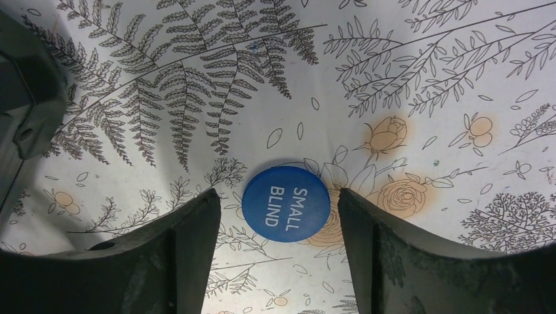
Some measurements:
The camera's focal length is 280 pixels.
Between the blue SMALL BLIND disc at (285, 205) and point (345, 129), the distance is 5.2 centimeters.
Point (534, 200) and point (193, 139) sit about 18.6 centimeters from each other.
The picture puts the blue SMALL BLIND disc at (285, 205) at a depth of 15.5 centimeters.
